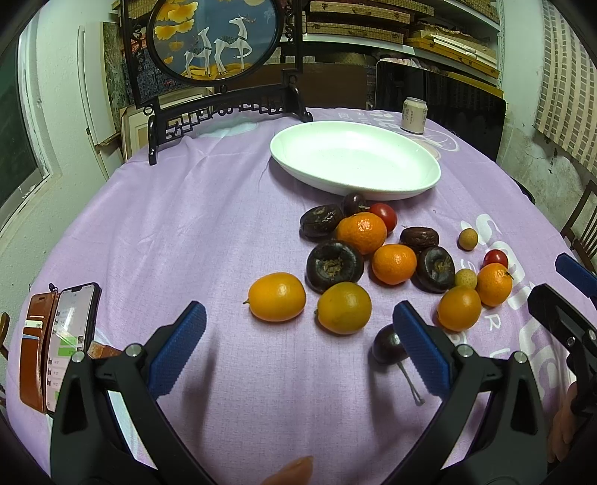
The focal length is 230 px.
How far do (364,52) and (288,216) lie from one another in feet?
4.283

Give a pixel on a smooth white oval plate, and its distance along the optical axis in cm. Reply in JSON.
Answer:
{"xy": [355, 164], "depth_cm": 32.7}

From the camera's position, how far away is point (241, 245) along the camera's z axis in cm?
21.5

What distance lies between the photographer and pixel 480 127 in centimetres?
97.0

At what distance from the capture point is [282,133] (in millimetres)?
347

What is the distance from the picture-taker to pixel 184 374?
125 mm

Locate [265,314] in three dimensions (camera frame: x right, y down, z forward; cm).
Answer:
(-2.2, 5.2, 14.7)

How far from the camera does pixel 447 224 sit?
238 mm

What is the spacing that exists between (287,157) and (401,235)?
0.202 meters

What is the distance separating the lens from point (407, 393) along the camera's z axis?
4.50 inches

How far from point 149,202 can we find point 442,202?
1.359 ft

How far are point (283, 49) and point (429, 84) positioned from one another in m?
0.800

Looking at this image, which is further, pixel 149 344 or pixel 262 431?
pixel 262 431

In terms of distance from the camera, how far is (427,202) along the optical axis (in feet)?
0.887

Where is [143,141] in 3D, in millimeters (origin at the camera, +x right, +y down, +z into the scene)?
(-914, -563, 1044)

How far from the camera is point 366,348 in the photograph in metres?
0.143

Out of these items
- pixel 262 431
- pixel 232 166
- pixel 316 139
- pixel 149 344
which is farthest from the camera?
pixel 316 139

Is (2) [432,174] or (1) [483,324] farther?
(2) [432,174]
